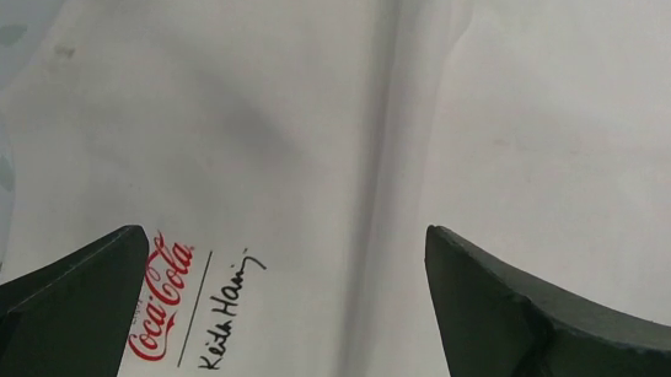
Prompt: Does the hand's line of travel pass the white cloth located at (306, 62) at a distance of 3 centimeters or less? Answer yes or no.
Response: Yes

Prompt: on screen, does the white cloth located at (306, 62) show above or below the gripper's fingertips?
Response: Above

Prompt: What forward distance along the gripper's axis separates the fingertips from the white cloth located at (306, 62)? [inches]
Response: 3.9 inches

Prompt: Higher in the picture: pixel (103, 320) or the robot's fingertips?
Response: The robot's fingertips

